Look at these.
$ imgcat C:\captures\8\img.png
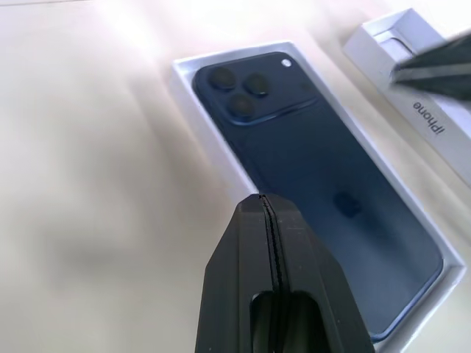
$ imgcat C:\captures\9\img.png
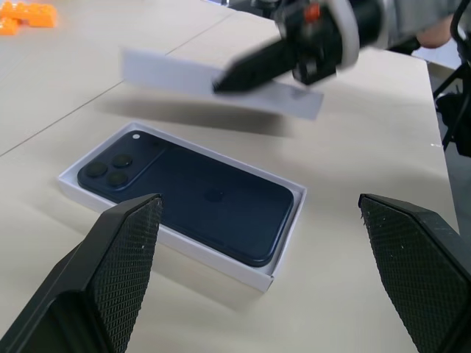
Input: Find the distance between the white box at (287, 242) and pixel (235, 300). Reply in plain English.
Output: In the real scene, the white box at (287, 242) and pixel (235, 300) are separated by 2.0 in, point to point.
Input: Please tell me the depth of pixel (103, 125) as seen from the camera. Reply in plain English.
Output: Looking through the camera, pixel (103, 125) is about 11.1 in away.
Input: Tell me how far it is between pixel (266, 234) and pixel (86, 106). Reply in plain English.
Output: Measured point to point, pixel (266, 234) and pixel (86, 106) are 9.1 in apart.
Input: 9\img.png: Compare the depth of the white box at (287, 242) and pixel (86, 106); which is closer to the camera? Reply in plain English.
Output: Out of the white box at (287, 242) and pixel (86, 106), closest to the camera is the white box at (287, 242).
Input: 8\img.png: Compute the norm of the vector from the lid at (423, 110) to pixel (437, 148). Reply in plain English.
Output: distance from the lid at (423, 110) to pixel (437, 148) is roughly 1.3 in
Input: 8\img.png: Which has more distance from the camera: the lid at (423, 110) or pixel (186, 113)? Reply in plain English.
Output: Of pixel (186, 113) and the lid at (423, 110), the more remote from the camera is the lid at (423, 110).
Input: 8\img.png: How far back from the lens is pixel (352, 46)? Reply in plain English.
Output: From where the picture was taken, pixel (352, 46) is about 9.2 in away.
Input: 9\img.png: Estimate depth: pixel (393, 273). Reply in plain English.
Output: The depth of pixel (393, 273) is 3.2 in.
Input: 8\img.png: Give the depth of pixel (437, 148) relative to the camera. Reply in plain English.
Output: Pixel (437, 148) has a depth from the camera of 8.8 in.
